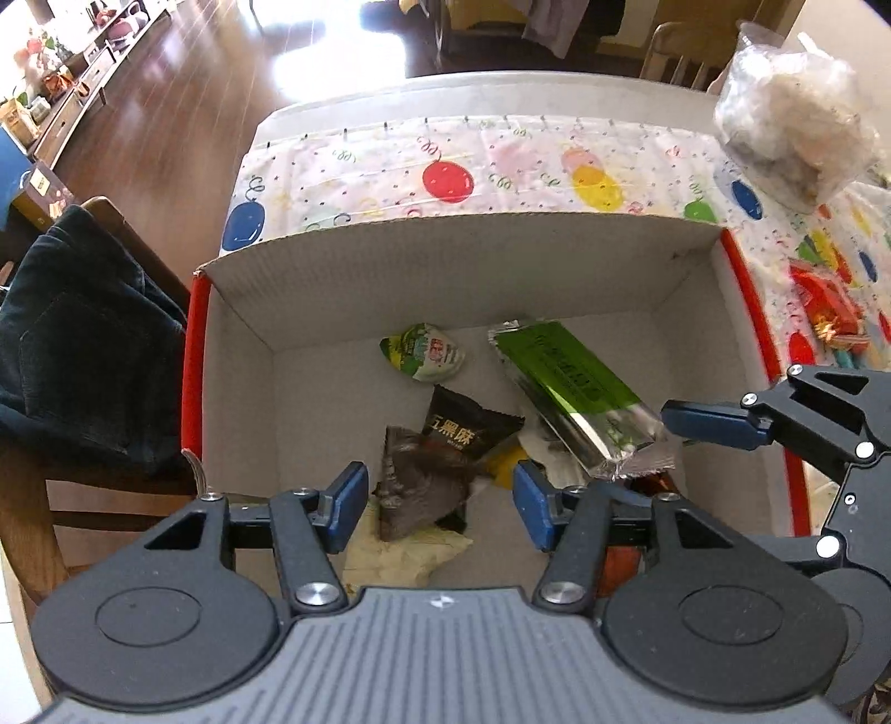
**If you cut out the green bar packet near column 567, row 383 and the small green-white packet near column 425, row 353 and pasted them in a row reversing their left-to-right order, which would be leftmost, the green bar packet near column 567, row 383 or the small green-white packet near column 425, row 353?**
the green bar packet

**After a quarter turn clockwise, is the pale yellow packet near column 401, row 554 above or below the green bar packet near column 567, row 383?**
above

